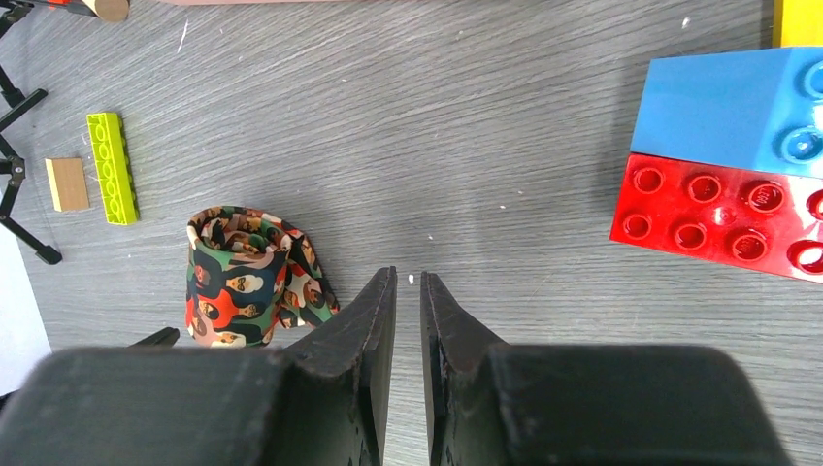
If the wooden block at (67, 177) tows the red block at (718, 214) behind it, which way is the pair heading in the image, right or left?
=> left
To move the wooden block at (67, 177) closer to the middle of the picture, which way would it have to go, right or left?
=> right
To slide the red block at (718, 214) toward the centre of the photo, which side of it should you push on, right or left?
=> right
